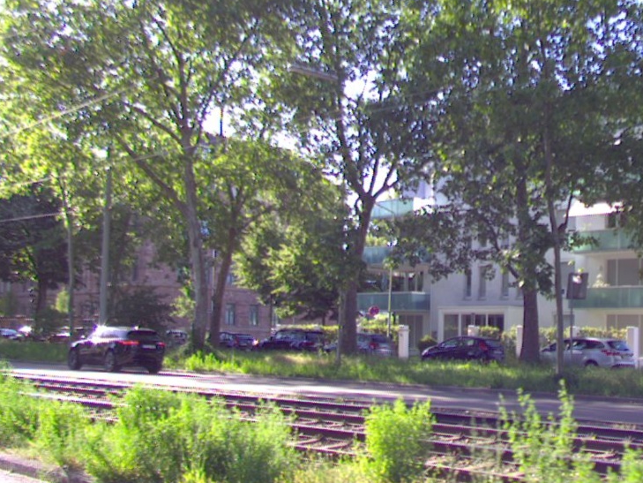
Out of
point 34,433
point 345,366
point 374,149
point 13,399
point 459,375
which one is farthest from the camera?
point 374,149

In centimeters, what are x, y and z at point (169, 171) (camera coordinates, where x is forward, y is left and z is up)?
(3727, 586, 267)

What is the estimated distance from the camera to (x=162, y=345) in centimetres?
3287

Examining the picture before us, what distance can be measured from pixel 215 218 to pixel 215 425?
3768 centimetres

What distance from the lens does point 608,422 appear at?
13.3m

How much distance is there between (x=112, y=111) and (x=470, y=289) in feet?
85.9

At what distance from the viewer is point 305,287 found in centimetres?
6025

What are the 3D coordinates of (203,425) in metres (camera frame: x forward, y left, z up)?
(8.05, 1.02, -1.59)

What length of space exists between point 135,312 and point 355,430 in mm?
35485

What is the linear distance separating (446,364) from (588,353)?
5.22m

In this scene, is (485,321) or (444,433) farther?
(485,321)

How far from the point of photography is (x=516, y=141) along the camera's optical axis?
23.9 meters

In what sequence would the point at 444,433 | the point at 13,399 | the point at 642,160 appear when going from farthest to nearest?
the point at 642,160, the point at 444,433, the point at 13,399

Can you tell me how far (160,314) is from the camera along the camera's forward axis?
50478 mm

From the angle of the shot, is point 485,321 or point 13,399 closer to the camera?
point 13,399

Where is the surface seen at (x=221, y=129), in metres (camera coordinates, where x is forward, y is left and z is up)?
(47.26, 4.86, 5.52)

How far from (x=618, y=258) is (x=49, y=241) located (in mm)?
32633

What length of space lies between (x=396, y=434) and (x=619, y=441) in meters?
3.29

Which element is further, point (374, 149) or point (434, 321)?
point (434, 321)

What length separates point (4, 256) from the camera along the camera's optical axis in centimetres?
5758

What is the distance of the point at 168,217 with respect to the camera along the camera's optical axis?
4426 cm

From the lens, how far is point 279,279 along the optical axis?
6128cm

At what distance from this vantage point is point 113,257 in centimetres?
5443
